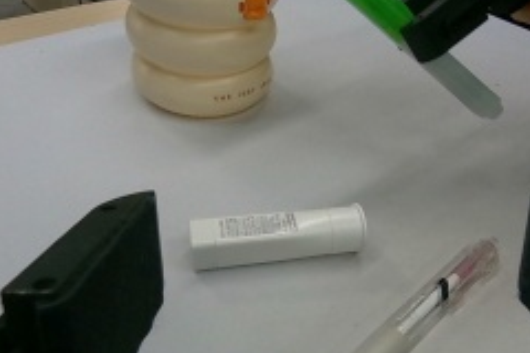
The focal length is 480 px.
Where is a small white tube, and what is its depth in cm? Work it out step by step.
Position in the image: (263, 237)
Opposite edges: (193, 245), (364, 224)
Apparent size = √((364 - 193)² + (245 - 224)²) = 172 px
Physical size ≈ 8.6 cm
Distance = focal length · physical size / apparent size = 480 · 8.6 / 172 = 24.0 cm
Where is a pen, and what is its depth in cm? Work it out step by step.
Position in the image: (391, 343)
Opposite edges: (386, 319), (412, 346)
Apparent size = √((412 - 386)² + (346 - 319)²) = 37 px
Physical size ≈ 1.7 cm
Distance = focal length · physical size / apparent size = 480 · 1.7 / 37 = 22.1 cm
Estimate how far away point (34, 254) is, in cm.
23.3
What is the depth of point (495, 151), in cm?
35.3
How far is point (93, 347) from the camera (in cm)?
7.0
